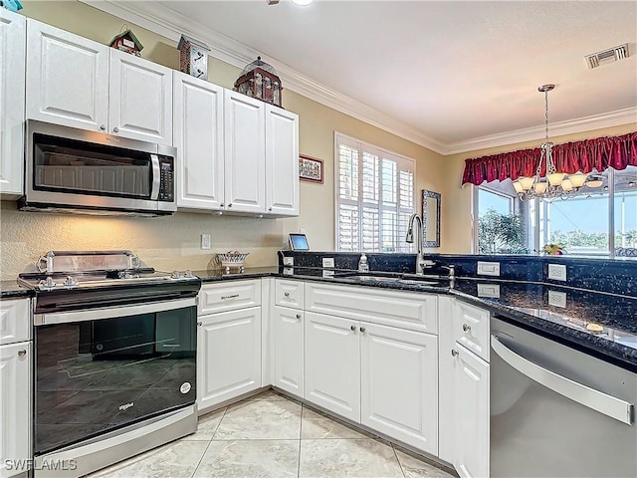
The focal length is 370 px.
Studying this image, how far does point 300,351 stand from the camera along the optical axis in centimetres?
248

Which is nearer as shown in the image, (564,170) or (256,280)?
(256,280)

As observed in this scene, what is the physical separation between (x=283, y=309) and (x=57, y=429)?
4.51 feet

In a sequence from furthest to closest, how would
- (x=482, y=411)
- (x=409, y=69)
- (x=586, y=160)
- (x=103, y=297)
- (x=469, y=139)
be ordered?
(x=469, y=139)
(x=586, y=160)
(x=409, y=69)
(x=103, y=297)
(x=482, y=411)

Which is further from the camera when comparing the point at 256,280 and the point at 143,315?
the point at 256,280

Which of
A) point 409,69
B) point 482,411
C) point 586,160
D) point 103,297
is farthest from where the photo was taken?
point 586,160

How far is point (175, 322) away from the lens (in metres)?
2.08

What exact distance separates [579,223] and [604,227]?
28 cm

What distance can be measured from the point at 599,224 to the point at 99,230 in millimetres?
5684

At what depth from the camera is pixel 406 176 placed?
5160mm

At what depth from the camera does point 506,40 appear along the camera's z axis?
2900 mm

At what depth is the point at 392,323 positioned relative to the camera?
196 centimetres

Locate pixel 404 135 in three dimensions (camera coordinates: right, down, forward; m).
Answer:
(1.21, -1.44, 5.12)

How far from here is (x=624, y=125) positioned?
4.54m

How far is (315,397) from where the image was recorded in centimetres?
239

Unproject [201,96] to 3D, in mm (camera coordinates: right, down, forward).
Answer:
(-793, -968, 2475)

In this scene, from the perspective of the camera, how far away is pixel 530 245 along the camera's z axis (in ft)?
17.9

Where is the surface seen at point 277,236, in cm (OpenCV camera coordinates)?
(-38, -2, 340)

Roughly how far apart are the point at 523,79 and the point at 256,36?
2.62 meters

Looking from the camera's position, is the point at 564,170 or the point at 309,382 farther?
the point at 564,170

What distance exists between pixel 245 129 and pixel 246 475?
2200mm

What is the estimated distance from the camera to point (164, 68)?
2285 millimetres

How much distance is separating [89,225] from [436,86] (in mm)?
3383
